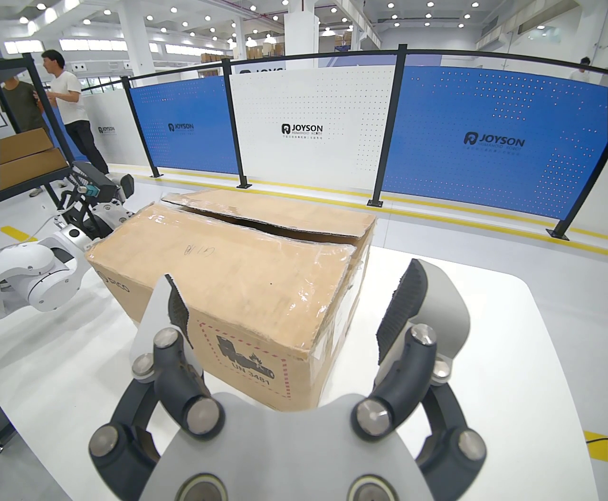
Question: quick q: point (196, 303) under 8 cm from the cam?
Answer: No.

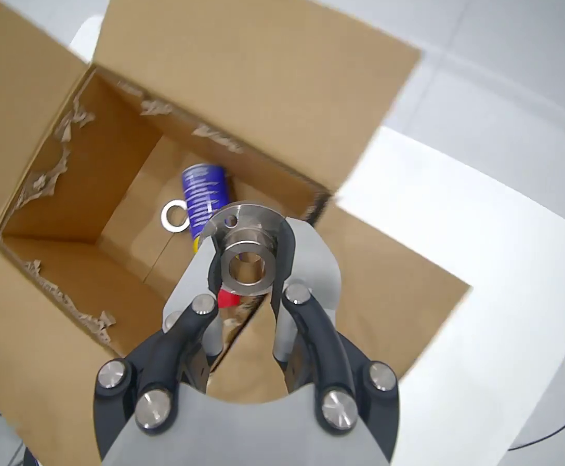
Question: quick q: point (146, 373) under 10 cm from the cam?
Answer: Yes.

